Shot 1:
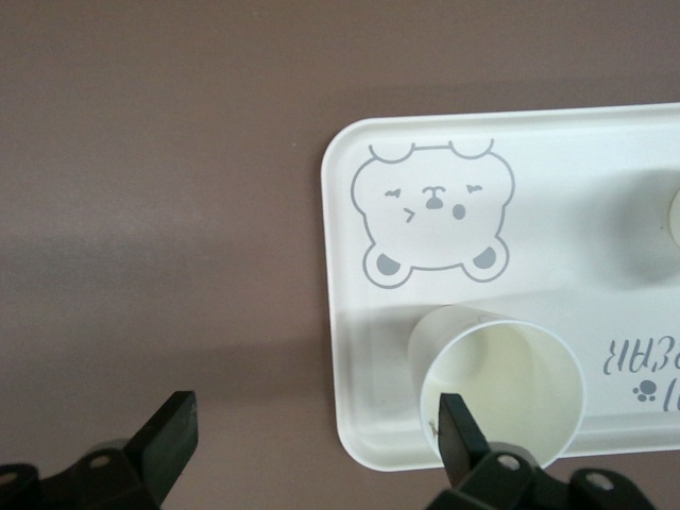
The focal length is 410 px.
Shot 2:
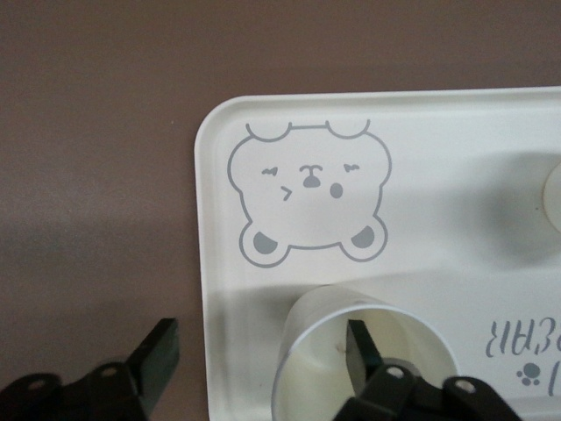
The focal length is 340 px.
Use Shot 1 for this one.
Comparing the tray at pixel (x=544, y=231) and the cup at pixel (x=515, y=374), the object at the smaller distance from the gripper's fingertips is the cup.
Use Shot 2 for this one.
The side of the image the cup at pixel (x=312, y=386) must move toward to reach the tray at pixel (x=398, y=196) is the right.
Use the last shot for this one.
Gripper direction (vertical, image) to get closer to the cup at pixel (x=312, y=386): down.
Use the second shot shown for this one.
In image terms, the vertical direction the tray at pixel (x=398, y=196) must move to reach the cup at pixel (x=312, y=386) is down.
